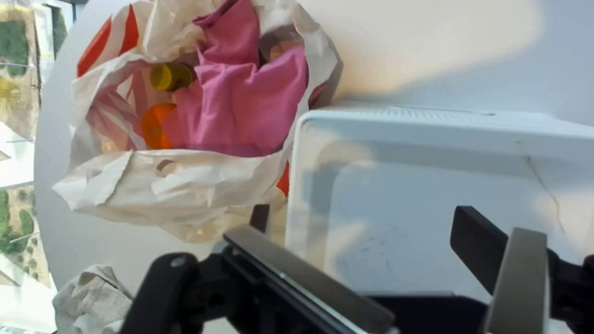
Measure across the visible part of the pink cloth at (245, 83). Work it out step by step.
Real size ≈ 13.3 cm
Edges: (195, 68), (299, 100)
Apparent size = √((299 − 195)² + (100 − 68)²) = 109 px
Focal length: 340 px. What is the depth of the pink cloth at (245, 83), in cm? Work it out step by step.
Depth = focal length × real size ÷ apparent size = 340 × 13.3 ÷ 109 = 41.5 cm
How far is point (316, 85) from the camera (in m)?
0.381
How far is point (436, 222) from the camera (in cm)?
30.8
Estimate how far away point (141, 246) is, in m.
0.608
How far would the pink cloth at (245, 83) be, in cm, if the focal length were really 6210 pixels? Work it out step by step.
Depth = focal length × real size ÷ apparent size = 6210 × 13.3 ÷ 109 = 757.7 cm
